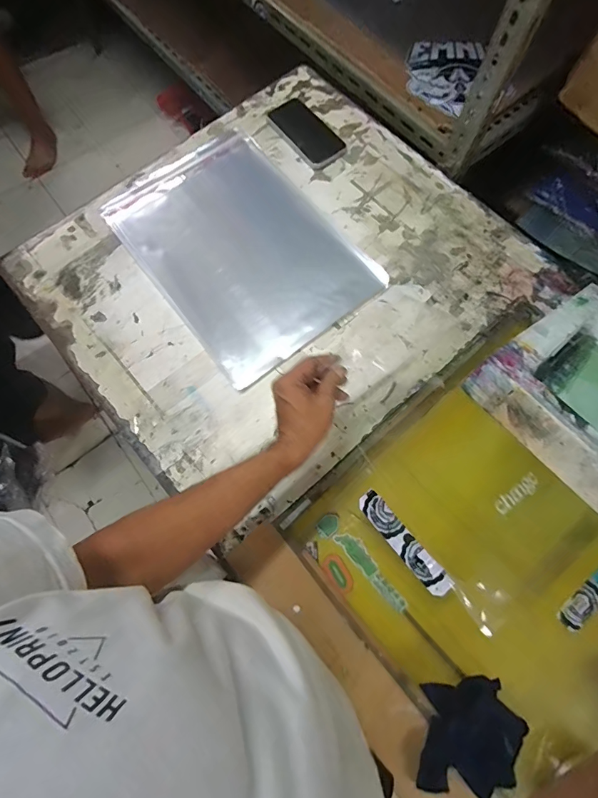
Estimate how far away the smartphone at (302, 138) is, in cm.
78.5
